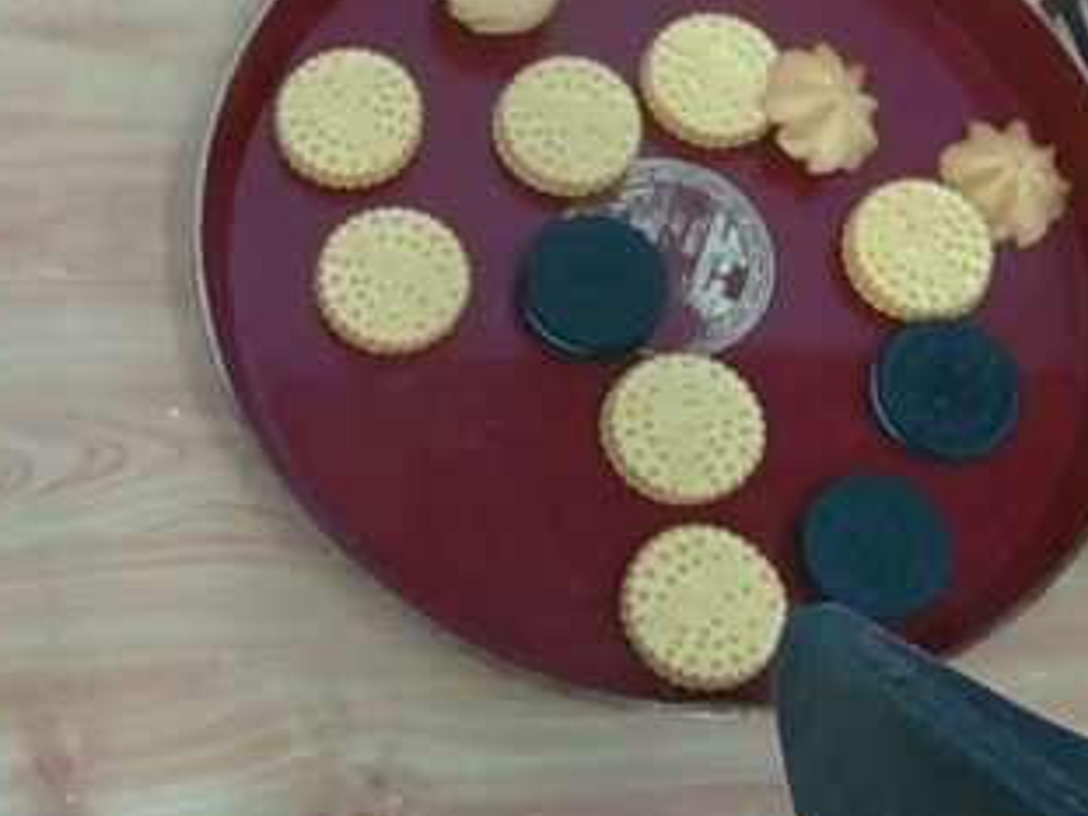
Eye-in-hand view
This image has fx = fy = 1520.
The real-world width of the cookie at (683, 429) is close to 51 millimeters.
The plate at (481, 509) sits 458 millimeters from the camera.
